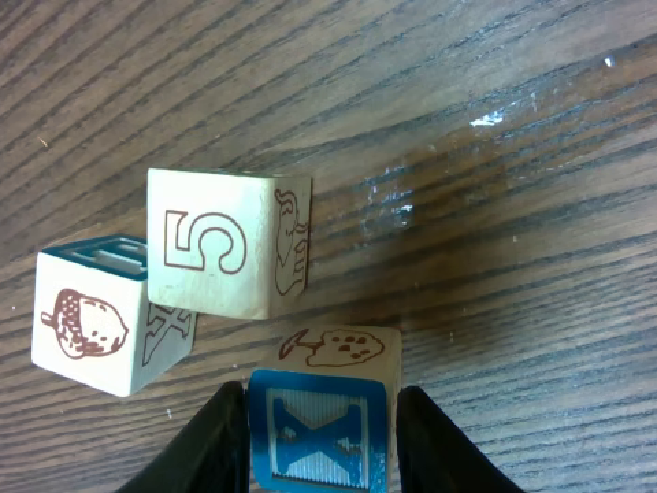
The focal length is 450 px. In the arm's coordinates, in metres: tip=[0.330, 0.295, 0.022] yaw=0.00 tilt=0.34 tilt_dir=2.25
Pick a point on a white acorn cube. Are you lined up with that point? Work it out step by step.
White acorn cube: pixel (111, 340)
Going straight down, the gripper lands at: (333, 407)
Error right in the image ≈ -0.054 m
Error up in the image ≈ 0.010 m
Image right, in the arm's axes = (cos(yaw), sin(yaw)) = (cos(0.00), sin(0.00)) = (1.000, 0.000)
Image up, in the arm's axes = (-sin(yaw), cos(yaw)) = (0.000, 1.000)
Move = error right × image right + error up × image up = -0.054 × (1.000, 0.000) + 0.010 × (0.000, 1.000) = (-0.054, 0.010) m
Target = tip + move = (0.330, 0.295) + (-0.054, 0.010) = (0.276, 0.305) m
Distance to move = √((-0.054)² + 0.010²) = 0.055 m
Lined up (within 0.02 m)? 0.055 ≥ 0.02, so no
